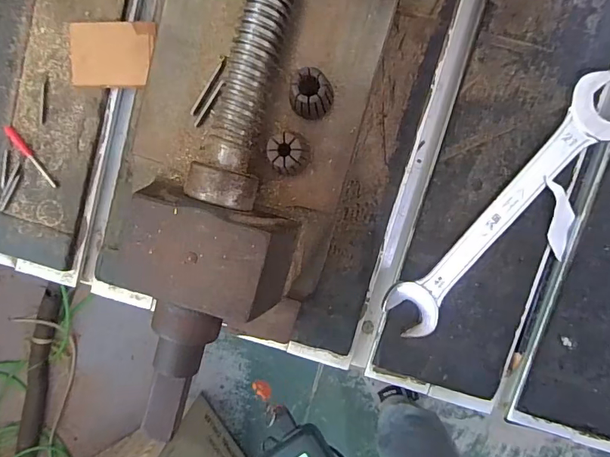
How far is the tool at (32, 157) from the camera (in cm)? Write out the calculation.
Edges: (4, 127), (56, 188)
True span across the line of sight ≈ 5.3 cm
Span in the image = sqrt((56 - 4)^2 + (188 - 127)^2) = 80 px
Focal length ≈ 420 px
Distance = focal length * true span / span in the image = 420 * 5.3 / 80 = 27.8 cm
